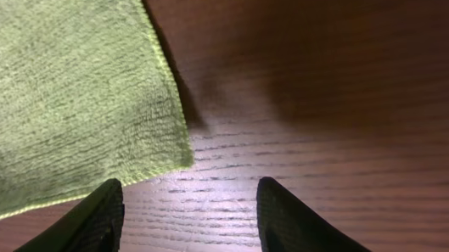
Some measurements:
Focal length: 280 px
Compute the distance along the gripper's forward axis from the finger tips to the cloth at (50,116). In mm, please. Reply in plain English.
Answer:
66 mm along the approach axis.
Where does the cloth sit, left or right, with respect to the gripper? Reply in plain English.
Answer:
From what I can see, left.
